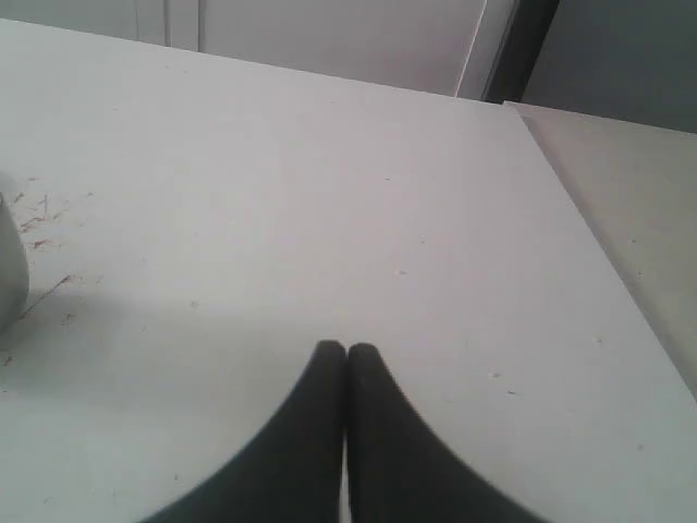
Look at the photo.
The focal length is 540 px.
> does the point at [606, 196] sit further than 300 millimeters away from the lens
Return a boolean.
True
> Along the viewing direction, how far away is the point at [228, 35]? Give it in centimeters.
99.6
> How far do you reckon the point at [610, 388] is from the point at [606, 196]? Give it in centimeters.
26.7
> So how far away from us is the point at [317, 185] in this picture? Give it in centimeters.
48.9
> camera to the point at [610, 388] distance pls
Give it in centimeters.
34.5
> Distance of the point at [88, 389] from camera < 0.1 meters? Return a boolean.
False
